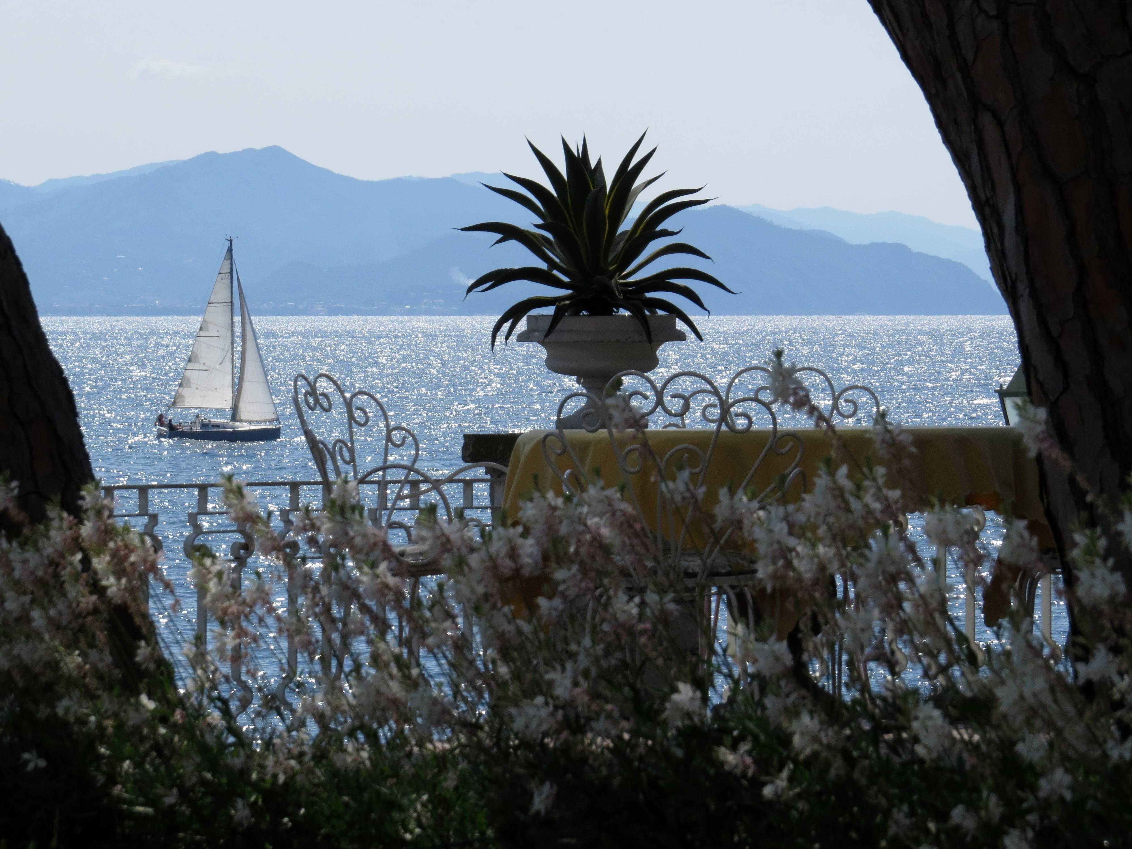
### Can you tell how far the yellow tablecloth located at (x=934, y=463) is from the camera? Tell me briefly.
Close to 4.85 metres.

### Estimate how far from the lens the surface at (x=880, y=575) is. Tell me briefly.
Close to 3.28 metres.

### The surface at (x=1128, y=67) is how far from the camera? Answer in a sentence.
The surface at (x=1128, y=67) sits about 3.61 metres away.

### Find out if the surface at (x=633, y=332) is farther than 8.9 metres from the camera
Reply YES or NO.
NO

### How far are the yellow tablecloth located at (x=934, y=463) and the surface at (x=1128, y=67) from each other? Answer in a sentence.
It's about 1.49 metres.

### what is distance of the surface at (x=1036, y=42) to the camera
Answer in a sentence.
It's 3.63 metres away.

